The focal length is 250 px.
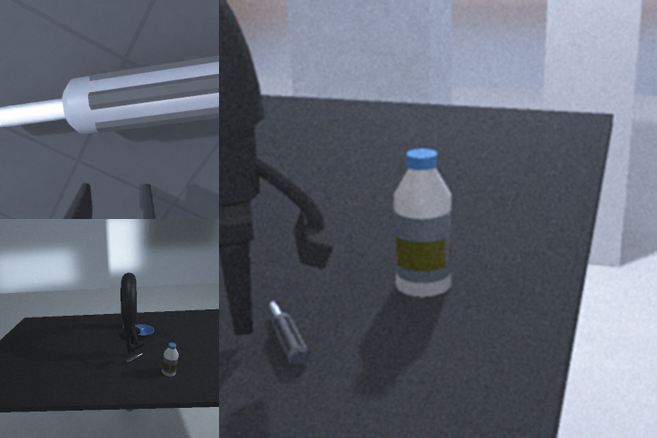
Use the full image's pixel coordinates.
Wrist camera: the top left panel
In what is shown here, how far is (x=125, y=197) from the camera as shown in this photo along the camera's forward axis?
0.110m

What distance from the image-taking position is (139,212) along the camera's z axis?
0.112 m

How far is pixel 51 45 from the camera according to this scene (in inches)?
3.73

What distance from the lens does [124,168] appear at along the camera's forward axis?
105mm

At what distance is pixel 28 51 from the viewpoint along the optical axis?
0.097 metres

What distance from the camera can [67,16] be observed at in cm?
9.0

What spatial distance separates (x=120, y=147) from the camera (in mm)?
103
